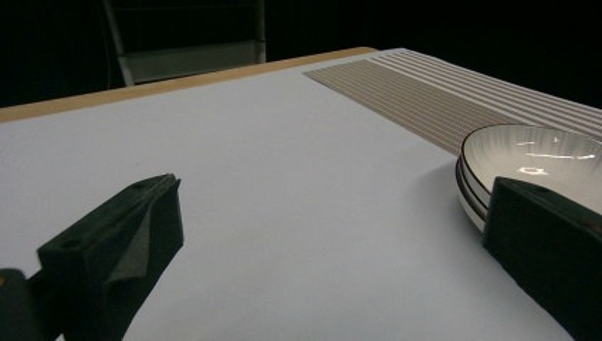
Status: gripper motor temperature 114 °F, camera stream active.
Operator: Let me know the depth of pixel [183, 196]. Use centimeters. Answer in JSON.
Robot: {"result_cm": 26}
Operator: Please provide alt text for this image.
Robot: Two dark gripper fingers over a white table with stacked dishes and a striped mat.
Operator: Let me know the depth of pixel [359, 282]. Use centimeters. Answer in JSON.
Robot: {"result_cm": 20}
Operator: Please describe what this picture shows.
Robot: The picture shows a white tabletop viewed between two dark gripper fingers, with stacked white dishes with dark rims on the right and a striped mat behind them.
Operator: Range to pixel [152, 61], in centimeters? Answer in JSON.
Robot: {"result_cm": 152}
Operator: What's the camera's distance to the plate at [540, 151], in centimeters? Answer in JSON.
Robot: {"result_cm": 30}
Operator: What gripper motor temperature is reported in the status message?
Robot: The reported gripper motor temperature is 114 °F.
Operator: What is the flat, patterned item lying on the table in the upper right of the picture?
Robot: It is a striped mat or sheet.
